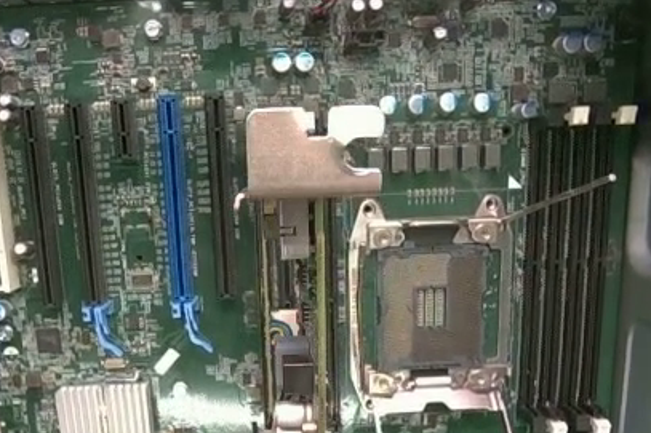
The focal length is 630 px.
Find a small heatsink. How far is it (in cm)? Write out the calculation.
Location: (104, 424)
Endpoints: (59, 428), (153, 420)
Span in the image = sqrt((153 - 59)^2 + (428 - 420)^2) = 94 px
Real span: about 4.6 cm
Distance from the camera = focal length * real span / span in the image = 630 * 4.6 / 94 = 30.8 cm
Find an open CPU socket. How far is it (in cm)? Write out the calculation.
Location: (429, 305)
Endpoints: (350, 372), (510, 363)
Span in the image = sqrt((510 - 350)^2 + (372 - 363)^2) = 160 px
Real span: about 7.8 cm
Distance from the camera = focal length * real span / span in the image = 630 * 7.8 / 160 = 30.7 cm
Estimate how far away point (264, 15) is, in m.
0.27
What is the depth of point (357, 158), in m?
0.28
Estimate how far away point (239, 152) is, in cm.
28.4
